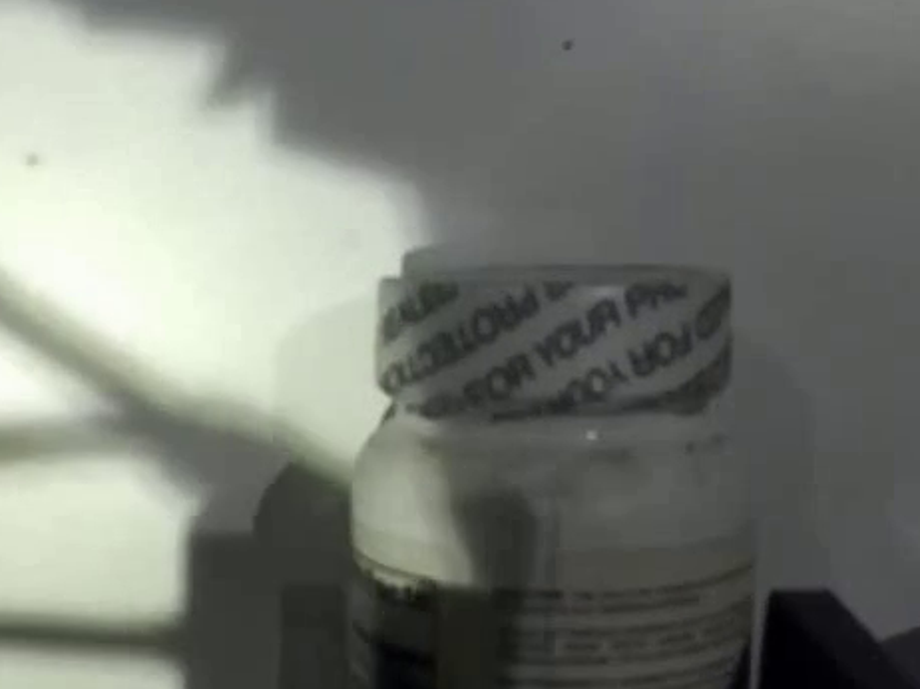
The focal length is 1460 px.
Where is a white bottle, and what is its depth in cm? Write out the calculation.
Location: (548, 628)
Edge pixels: (348, 618), (756, 634)
Size in pixels = sqrt((756 - 348)**2 + (634 - 618)**2) = 408 px
Real size ~ 4.3 cm
Distance from the camera = focal length * real size / size in pixels = 1460 * 4.3 / 408 = 15.4 cm
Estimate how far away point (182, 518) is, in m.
0.198
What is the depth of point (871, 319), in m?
0.192
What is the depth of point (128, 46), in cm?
18.6
